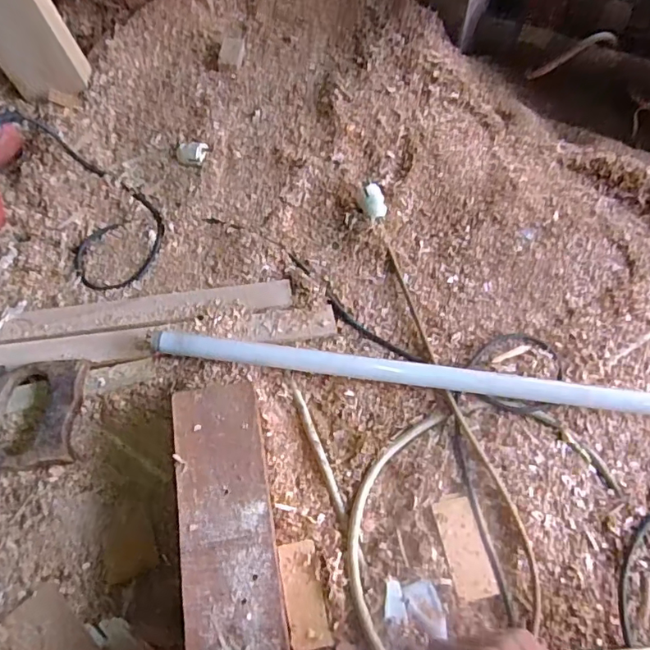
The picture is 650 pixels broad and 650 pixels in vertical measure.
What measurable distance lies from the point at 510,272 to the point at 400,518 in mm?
339

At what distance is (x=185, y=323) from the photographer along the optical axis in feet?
2.040

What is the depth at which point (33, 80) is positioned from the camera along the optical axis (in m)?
0.770

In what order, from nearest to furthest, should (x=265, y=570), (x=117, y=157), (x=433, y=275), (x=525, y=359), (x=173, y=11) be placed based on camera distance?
(x=265, y=570) < (x=525, y=359) < (x=433, y=275) < (x=117, y=157) < (x=173, y=11)

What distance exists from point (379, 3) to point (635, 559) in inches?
35.06

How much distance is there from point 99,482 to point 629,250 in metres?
0.721

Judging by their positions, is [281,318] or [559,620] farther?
[281,318]

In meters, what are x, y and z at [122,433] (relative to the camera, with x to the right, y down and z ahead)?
(-0.231, 0.124, 0.585)

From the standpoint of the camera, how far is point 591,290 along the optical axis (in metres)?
0.671

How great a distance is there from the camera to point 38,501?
21.21 inches

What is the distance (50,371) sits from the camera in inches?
22.59

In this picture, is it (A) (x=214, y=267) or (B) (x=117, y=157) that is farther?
(B) (x=117, y=157)

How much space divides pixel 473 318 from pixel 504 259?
95 mm

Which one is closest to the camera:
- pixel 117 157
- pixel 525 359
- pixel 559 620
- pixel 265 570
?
pixel 265 570

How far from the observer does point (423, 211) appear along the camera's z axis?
0.708 metres

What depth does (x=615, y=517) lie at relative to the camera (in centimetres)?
54.5

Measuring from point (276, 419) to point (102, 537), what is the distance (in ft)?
0.710

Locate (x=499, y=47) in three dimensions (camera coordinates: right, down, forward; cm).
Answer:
(30.7, -48.8, 93.0)

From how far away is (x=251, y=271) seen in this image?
0.659m

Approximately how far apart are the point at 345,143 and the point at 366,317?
0.921 ft

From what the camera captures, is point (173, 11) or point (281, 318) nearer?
point (281, 318)

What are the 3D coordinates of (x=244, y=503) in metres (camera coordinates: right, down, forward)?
(-0.073, 0.162, 0.467)

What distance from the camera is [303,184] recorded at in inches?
28.62
